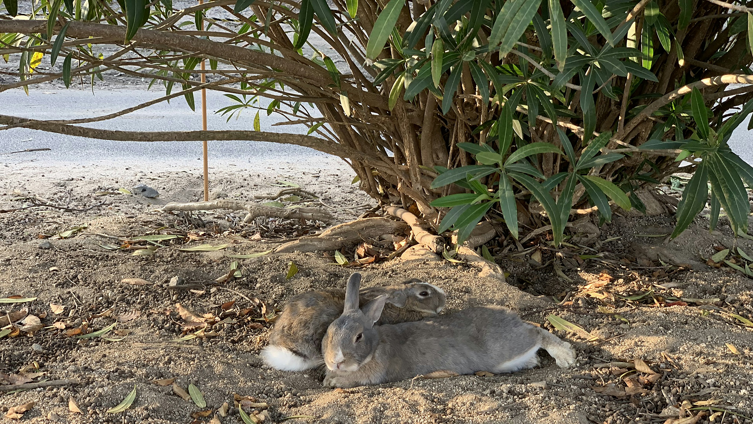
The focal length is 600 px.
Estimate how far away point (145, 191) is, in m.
6.14
